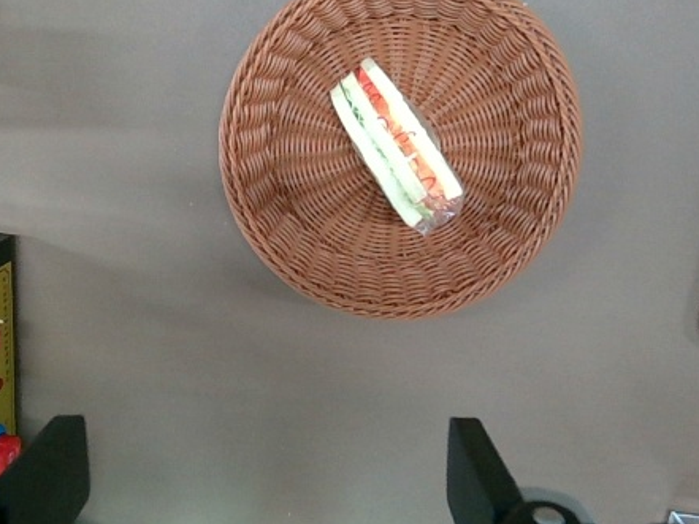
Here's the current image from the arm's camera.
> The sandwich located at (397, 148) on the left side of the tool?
no
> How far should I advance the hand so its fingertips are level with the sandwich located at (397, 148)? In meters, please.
0.311 m
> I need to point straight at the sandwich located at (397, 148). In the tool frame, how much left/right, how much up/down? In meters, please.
0.073 m to the right, 0.063 m up
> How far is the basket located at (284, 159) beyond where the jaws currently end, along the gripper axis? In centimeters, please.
39.9 cm
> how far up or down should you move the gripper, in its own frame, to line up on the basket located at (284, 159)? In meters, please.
0.050 m up
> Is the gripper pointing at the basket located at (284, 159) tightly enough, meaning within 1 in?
no
